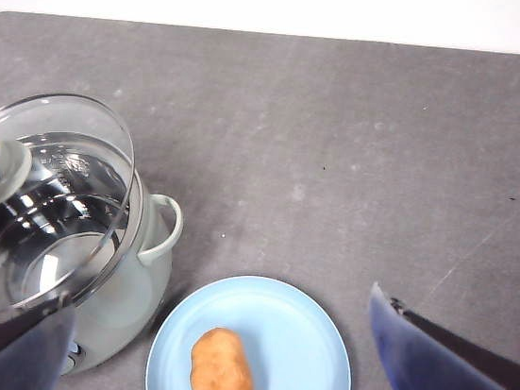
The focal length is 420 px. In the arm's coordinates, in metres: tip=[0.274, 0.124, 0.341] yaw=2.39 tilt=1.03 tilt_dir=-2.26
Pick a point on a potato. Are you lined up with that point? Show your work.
Potato: at (222, 373)
Where the gripper would land if lowered straight down: below the picture
Gap right in the picture ≈ -0.027 m
Gap up in the picture ≈ 0.067 m
Picture right, in the arm's axes = (cos(yaw), sin(yaw)) = (cos(2.39), sin(2.39)) = (-0.731, 0.683)
Picture up, in the arm's axes = (-sin(yaw), cos(yaw)) = (-0.683, -0.731)
Move = gap right · picture right + gap up · picture up = -0.027 · (-0.731, 0.683) + 0.067 · (-0.683, -0.731) = (-0.026, -0.067) m
Target = tip + move = (0.274, 0.124) + (-0.026, -0.067) = (0.248, 0.057) m
Length of the move = √((-0.026)² + (-0.067)²) = 0.072 m
Lined up (within 0.02 m)? 0.072 ≥ 0.02, so no
